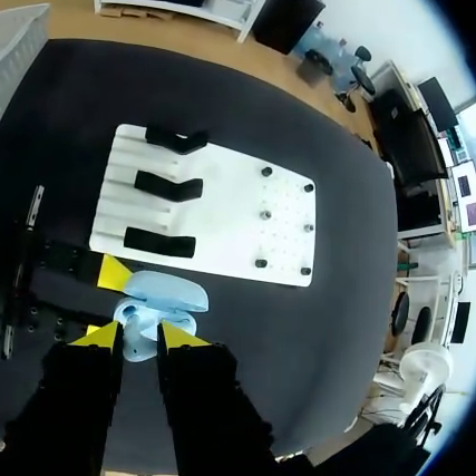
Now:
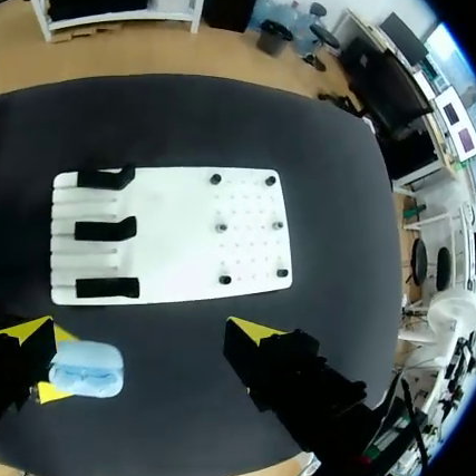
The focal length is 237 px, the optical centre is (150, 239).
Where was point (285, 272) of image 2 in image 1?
[308, 271]
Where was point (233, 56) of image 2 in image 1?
[272, 73]
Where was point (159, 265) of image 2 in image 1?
[210, 233]
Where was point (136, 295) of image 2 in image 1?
[189, 255]
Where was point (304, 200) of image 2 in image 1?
[331, 213]
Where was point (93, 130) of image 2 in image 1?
[162, 96]
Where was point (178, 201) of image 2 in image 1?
[233, 181]
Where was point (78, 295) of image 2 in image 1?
[125, 244]
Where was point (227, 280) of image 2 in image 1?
[263, 263]
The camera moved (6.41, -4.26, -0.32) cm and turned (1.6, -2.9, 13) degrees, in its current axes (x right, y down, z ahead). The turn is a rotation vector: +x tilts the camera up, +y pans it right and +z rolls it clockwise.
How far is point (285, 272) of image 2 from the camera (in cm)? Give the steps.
Match in image 1: (308, 271)
Lens distortion: too large to triangulate
Estimated depth ≈ 25.7 cm
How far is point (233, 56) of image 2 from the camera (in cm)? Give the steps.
Match in image 1: (272, 73)
Lens distortion: too large to triangulate
Estimated depth ≈ 123.4 cm
